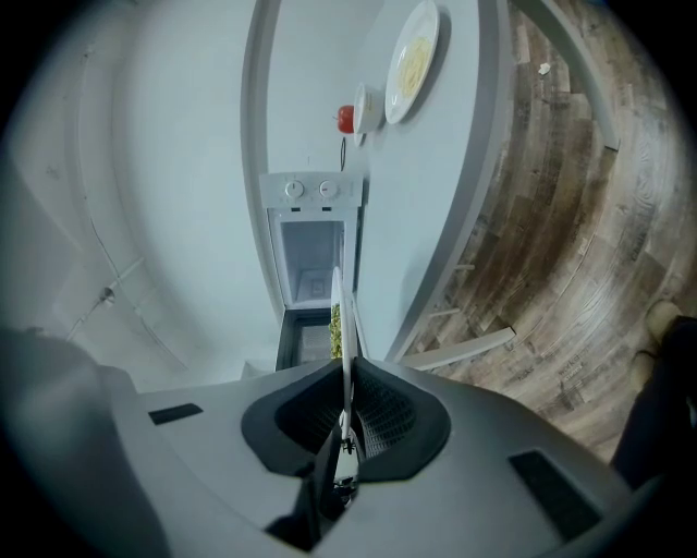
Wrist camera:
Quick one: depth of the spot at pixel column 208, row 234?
1152 millimetres

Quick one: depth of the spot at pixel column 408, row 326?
242 millimetres

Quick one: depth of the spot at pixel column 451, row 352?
510 millimetres

